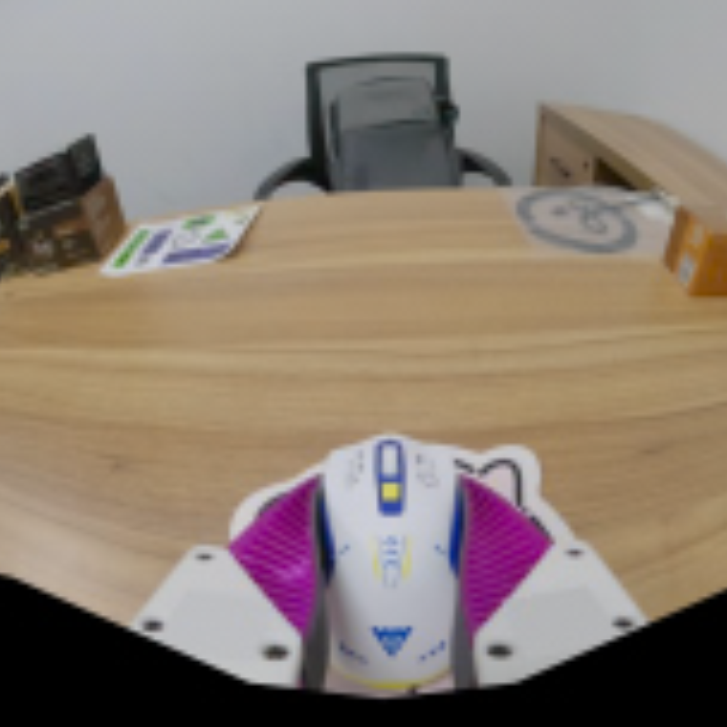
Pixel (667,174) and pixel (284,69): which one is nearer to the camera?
pixel (667,174)
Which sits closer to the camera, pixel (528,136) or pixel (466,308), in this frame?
pixel (466,308)
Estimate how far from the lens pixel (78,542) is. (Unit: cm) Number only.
20.9
